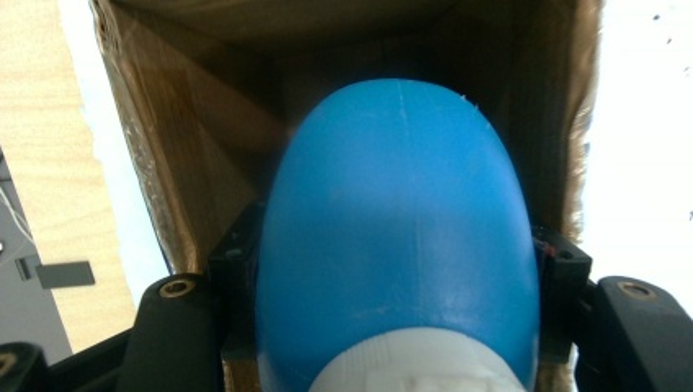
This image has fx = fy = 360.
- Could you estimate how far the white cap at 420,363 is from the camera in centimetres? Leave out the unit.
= 5.3
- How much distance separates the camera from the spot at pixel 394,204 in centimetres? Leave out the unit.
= 6.8
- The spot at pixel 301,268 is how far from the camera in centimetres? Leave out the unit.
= 6.7
